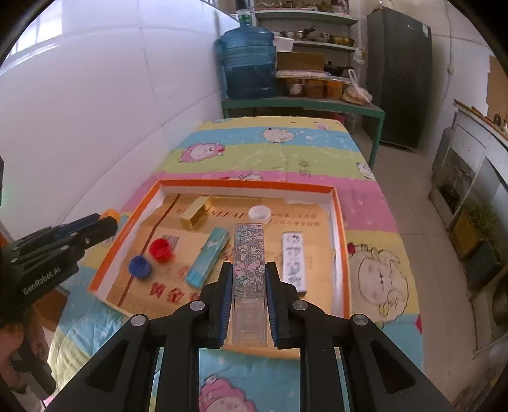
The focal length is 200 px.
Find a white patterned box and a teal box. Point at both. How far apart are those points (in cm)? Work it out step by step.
White patterned box: at (294, 261), depth: about 21.1 cm
Teal box: at (208, 257), depth: about 22.5 cm
Gap across the image: about 9.8 cm
Depth gap = 22.5 - 21.1 = 1.4 cm
Straight-line distance = sqrt(gap across the image^2 + depth gap^2) = sqrt(9.8^2 + 1.4^2) = 9.9 cm
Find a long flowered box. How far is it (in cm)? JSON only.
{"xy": [249, 254], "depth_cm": 12.2}
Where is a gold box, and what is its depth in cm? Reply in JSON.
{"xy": [196, 211], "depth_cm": 27.4}
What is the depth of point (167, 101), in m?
0.45
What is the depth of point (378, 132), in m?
0.77
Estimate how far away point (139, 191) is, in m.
0.37
